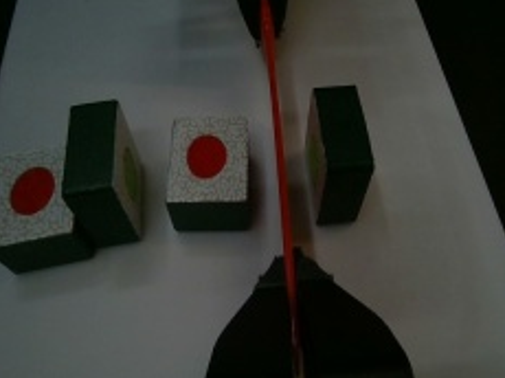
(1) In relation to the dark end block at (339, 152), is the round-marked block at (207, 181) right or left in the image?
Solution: Left.
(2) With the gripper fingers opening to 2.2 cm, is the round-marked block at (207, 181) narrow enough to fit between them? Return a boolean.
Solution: False
